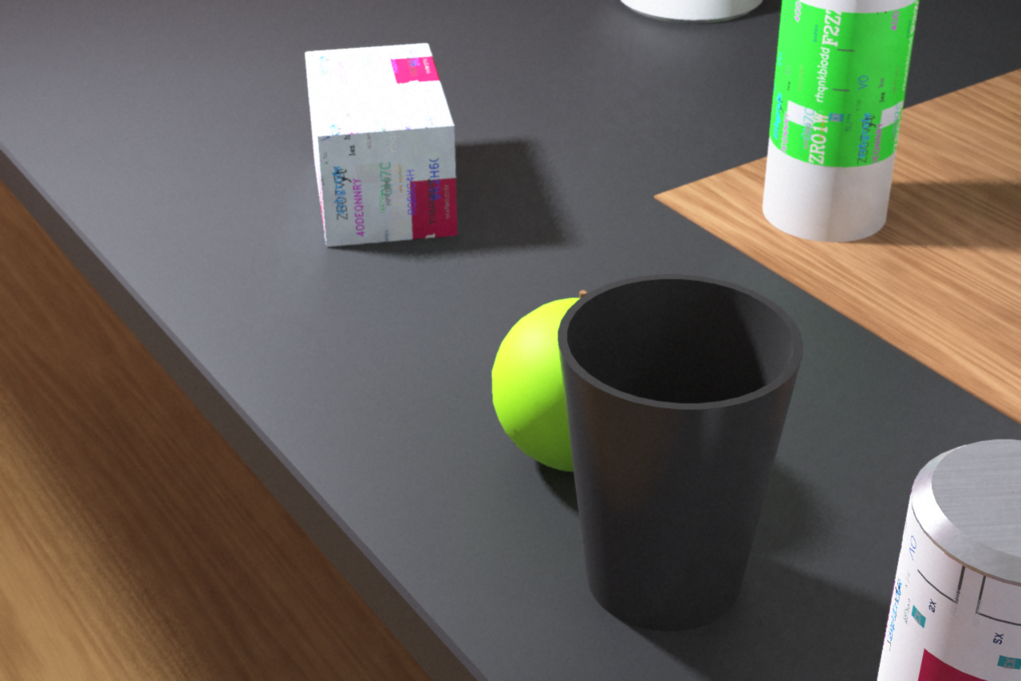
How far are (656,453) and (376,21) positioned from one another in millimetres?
573

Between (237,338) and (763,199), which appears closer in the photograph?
(237,338)

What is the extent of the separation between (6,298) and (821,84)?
1.397 m

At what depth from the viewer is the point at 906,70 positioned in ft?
2.273

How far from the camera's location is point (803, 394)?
2.045 feet

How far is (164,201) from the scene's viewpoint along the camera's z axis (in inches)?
30.14

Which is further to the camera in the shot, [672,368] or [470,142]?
[470,142]

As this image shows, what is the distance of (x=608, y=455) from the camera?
469 millimetres

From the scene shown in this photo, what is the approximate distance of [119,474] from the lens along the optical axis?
1.568 metres

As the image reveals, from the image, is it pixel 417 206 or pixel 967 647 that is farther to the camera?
pixel 417 206

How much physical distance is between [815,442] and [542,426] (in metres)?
0.118

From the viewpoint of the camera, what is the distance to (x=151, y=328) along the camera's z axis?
0.686m

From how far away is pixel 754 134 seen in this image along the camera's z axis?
82.6cm

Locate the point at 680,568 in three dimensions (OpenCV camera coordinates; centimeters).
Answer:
(5.5, 7.3, 49.0)

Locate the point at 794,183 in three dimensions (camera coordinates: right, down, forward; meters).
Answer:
(0.134, -0.074, 0.717)

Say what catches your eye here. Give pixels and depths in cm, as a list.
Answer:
- box [382,145]: 70.1 cm

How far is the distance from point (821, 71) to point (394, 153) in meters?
0.198

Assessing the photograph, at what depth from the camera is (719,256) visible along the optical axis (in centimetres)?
71.7
